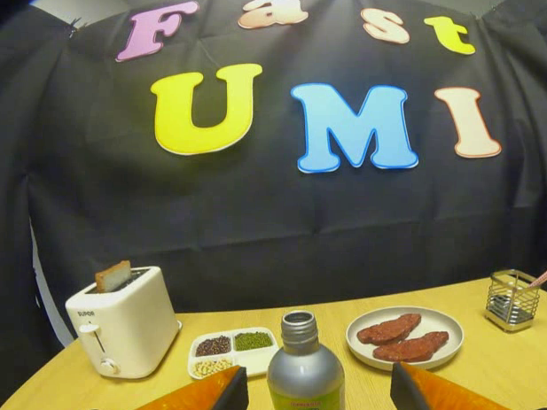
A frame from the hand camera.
closer one? the round white plate at 445,343 / the white tray at 233,351
The round white plate.
Camera-to-bottle at 306,387 range? A rough figure will do.
15 cm.
I'm trying to figure out if pixel 89,350 or pixel 240,179 is closer to the camera. Which?
Pixel 89,350.
Tell which is farther away: pixel 528,331 or pixel 415,169.
Pixel 415,169.
